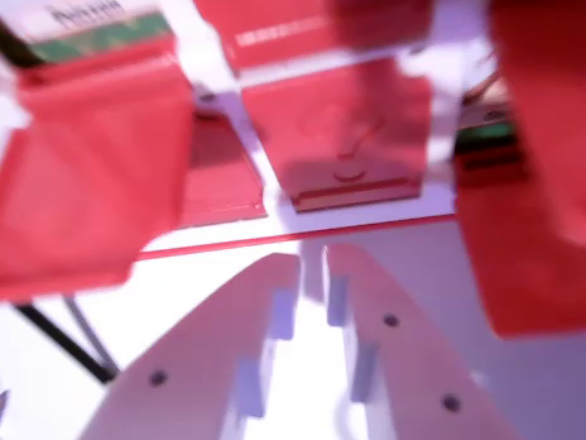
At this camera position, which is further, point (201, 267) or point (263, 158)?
point (201, 267)

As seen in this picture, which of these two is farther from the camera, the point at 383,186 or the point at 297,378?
the point at 297,378

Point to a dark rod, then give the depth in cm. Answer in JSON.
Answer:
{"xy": [57, 340], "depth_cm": 12.2}

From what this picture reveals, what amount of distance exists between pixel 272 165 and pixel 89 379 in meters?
0.105

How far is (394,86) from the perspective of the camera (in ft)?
0.207

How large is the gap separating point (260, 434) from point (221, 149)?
97 millimetres

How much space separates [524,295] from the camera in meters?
0.071

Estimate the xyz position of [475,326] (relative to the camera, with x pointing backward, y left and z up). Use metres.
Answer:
(-0.112, -0.045, -0.027)

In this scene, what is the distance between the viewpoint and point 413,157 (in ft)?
0.254

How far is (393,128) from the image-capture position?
0.231 ft

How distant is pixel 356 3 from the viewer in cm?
4.9

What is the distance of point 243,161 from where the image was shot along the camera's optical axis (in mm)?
77

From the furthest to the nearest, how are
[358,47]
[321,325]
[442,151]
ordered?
[321,325] → [442,151] → [358,47]

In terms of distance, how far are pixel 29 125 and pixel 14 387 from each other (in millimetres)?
123

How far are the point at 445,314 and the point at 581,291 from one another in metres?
0.045

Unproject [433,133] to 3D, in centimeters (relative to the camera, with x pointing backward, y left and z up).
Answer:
(-7.5, -2.4, 1.5)

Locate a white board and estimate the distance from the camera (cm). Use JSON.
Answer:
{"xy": [248, 144], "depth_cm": 7.6}

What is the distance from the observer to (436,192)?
3.43 inches

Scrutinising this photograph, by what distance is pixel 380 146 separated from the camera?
74 mm
